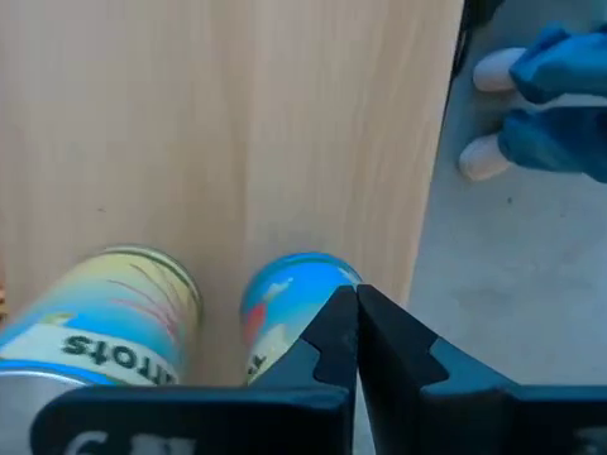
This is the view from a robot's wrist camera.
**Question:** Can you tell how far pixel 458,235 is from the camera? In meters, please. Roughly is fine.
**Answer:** 1.25 m

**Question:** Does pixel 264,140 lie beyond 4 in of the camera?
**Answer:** Yes

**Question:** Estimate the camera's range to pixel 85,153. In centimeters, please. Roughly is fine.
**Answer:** 18 cm

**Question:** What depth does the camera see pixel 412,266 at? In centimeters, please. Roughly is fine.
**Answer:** 21 cm

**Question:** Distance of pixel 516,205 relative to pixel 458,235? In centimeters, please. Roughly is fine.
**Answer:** 20 cm

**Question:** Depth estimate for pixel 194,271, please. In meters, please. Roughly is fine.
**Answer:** 0.20 m

